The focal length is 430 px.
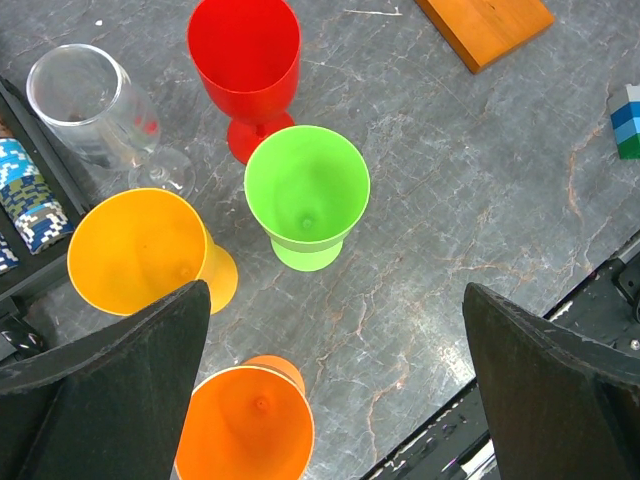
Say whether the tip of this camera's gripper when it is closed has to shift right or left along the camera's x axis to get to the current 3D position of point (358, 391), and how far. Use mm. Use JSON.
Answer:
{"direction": "right", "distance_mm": 32}

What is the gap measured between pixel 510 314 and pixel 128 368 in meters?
0.09

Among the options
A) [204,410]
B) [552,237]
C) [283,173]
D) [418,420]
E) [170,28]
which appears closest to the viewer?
[204,410]

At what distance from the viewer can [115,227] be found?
305mm

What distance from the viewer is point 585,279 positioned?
461 mm

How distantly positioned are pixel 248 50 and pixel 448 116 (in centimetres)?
23.9

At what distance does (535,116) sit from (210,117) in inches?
14.54

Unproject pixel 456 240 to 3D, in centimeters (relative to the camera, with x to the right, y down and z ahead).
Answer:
(14.6, 0.1, 45.5)

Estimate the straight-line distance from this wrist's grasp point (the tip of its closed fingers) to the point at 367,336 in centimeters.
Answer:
29.7

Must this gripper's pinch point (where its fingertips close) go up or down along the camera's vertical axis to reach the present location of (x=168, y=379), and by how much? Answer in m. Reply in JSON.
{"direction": "down", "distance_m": 0.017}

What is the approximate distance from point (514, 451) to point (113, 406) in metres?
0.09

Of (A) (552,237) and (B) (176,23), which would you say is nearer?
(A) (552,237)

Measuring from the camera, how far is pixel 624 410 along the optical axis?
2.48 inches

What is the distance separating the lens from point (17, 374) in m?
0.08

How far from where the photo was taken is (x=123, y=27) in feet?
1.61

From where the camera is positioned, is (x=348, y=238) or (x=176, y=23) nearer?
(x=348, y=238)

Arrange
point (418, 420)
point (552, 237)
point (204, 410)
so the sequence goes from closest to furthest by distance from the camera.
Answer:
point (204, 410), point (418, 420), point (552, 237)

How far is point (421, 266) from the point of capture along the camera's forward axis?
44.8cm

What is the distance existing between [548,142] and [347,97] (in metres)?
0.24

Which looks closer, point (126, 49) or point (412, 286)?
point (412, 286)

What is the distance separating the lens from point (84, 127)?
11.03 inches

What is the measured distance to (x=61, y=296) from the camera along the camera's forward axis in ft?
1.41

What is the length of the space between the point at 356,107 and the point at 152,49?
0.769 ft

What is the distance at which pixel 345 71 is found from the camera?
19.29 inches

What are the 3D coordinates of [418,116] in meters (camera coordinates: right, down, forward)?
(0.112, -0.139, 0.482)

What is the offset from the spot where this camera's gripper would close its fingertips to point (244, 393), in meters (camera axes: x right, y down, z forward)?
(-0.067, 0.104, 0.201)

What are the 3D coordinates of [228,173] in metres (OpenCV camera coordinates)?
(-0.095, -0.070, 0.461)
